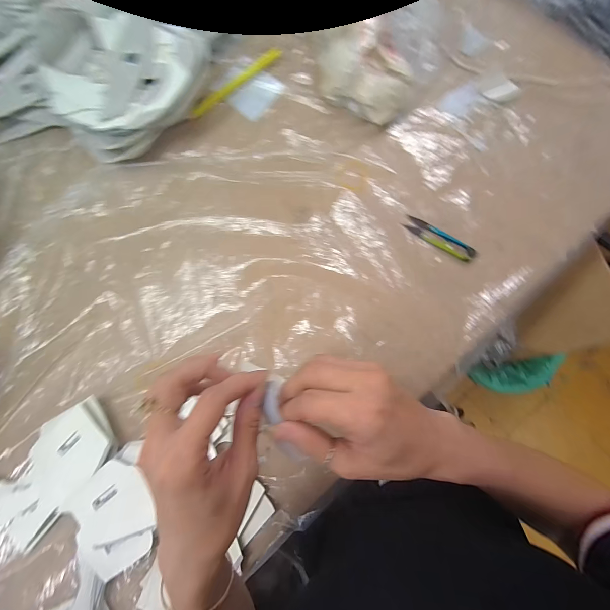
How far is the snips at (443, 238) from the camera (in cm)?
36.5
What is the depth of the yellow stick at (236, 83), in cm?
41.3
